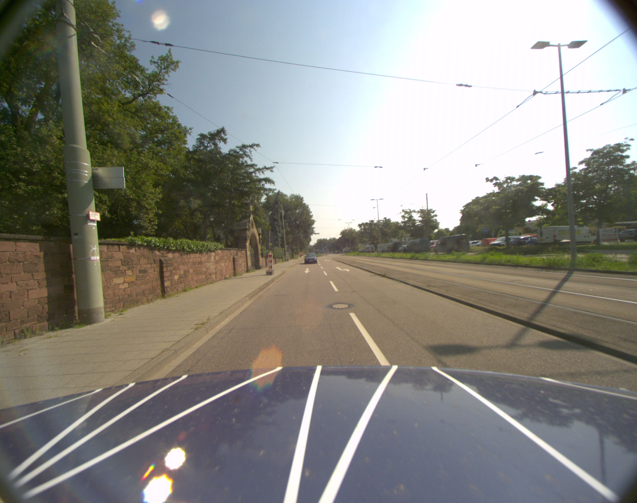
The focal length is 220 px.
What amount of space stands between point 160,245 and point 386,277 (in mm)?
10470

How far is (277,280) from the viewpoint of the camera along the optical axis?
13.3 m

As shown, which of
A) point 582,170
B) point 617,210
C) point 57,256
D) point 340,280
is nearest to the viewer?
point 57,256

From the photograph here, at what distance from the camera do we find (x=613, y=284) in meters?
7.02

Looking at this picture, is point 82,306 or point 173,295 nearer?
point 82,306

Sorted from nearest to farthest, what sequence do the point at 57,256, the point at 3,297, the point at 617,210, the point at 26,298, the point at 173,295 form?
the point at 3,297, the point at 26,298, the point at 57,256, the point at 173,295, the point at 617,210

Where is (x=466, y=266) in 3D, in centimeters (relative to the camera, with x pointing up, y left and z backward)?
(-81, -962, -1470)

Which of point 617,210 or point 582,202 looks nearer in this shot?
point 617,210

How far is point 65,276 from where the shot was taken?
4.95 metres

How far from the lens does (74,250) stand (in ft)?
15.8

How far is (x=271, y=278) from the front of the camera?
13.8m

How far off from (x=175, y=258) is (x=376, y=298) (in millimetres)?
7957

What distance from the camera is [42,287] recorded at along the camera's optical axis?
453 cm

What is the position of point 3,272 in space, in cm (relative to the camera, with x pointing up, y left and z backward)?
(-34, 565, -400)

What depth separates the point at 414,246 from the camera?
134 ft

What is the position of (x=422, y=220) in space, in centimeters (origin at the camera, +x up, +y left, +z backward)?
(641, -1981, -4319)

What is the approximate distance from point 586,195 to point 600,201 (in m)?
1.91

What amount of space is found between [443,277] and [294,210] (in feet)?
158

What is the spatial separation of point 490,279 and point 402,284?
3554 millimetres

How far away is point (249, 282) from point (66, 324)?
25.9 feet

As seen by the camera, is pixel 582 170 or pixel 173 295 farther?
pixel 582 170

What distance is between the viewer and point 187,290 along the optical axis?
9474 mm

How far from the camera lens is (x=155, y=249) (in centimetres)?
765
